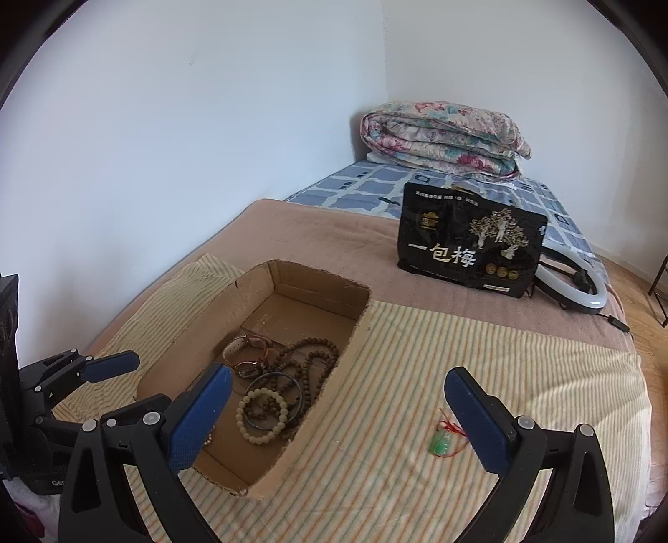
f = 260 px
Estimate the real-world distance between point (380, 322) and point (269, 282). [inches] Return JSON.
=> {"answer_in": 6.7}
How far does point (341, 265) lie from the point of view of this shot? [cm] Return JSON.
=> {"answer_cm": 44.5}
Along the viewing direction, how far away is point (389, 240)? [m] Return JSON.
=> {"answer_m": 0.503}
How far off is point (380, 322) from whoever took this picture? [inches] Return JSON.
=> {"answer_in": 13.3}
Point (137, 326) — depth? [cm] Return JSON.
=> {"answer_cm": 34.4}
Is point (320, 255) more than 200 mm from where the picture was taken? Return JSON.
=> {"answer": true}
